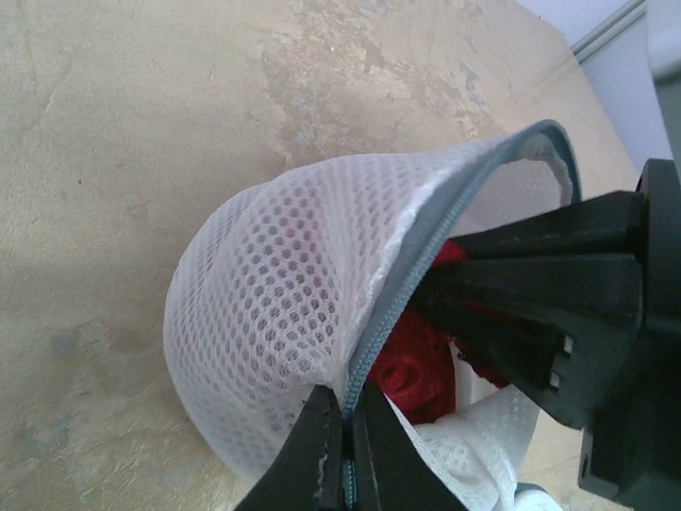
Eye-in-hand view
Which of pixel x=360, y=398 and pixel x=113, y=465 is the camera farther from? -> I think pixel x=113, y=465.
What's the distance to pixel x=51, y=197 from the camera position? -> Somewhere near 6.4 inches.
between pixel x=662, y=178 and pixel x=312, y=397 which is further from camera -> The farther one is pixel x=662, y=178.
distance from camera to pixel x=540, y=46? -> Depth: 24.4 inches.
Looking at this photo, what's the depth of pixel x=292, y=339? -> Looks like 4.1 inches.
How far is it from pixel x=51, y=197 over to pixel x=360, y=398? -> Somewhere around 6.0 inches.
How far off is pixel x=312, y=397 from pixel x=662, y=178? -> They're about 4.6 inches apart.
